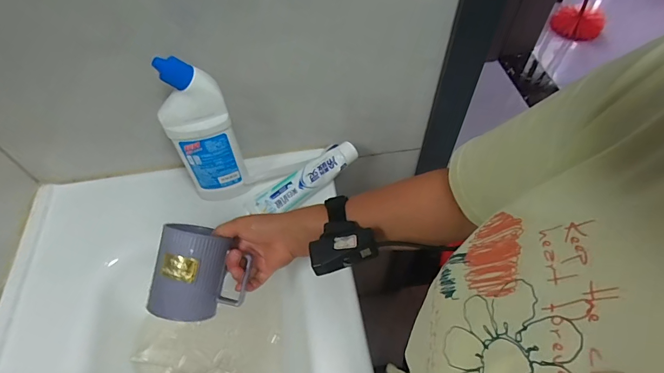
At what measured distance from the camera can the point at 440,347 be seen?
0.942 feet

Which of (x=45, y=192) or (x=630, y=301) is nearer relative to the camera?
(x=630, y=301)

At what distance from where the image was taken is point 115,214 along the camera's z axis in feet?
1.908

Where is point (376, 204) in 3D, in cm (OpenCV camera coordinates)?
(5.0, 2.0, 42.7)

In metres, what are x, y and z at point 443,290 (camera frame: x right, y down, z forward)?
(0.091, 0.085, 0.311)

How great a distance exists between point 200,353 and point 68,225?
27.1 centimetres

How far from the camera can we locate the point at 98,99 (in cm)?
52.7

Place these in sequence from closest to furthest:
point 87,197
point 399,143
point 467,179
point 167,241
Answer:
point 467,179
point 167,241
point 87,197
point 399,143

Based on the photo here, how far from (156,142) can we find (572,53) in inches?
77.18

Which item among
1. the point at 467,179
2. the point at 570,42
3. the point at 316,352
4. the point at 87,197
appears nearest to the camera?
the point at 467,179

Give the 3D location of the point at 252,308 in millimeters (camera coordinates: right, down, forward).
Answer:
(-126, 195, 607)

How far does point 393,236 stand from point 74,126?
47.1 cm

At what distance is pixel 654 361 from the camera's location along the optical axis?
0.550 ft

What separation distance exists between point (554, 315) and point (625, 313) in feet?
0.123

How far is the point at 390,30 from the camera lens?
1.623ft

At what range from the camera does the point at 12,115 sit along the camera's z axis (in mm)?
499

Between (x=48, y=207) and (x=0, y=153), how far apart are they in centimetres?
9.4

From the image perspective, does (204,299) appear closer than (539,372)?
No

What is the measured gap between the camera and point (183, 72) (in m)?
0.425

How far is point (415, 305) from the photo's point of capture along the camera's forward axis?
1302 mm

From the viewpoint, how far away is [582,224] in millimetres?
211

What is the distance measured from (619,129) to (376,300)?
1.189 metres

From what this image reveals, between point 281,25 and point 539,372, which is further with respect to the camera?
point 281,25
